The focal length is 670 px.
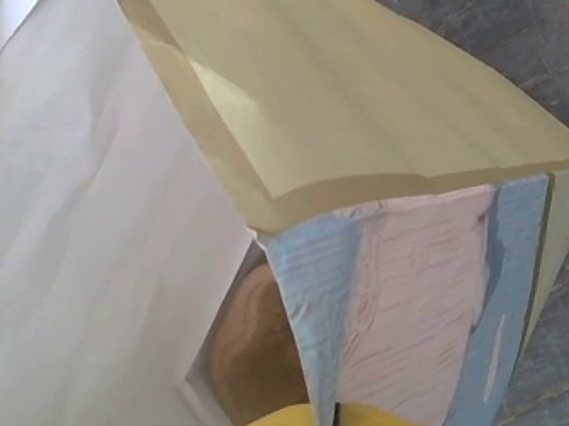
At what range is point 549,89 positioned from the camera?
36.5 centimetres

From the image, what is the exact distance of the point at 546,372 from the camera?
13.27 inches

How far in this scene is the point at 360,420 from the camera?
0.085m

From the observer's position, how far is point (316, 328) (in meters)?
0.078

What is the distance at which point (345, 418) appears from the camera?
85 mm
